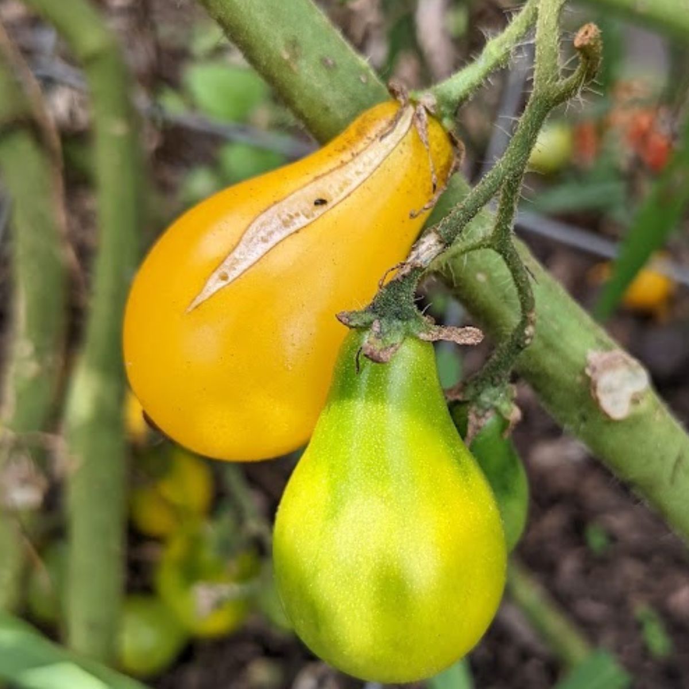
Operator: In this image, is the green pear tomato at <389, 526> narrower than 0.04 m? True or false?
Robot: true
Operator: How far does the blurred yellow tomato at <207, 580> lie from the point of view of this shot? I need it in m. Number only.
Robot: 0.32
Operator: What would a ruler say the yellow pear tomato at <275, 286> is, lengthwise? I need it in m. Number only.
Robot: 0.05
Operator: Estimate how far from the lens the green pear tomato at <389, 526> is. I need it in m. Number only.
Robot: 0.16
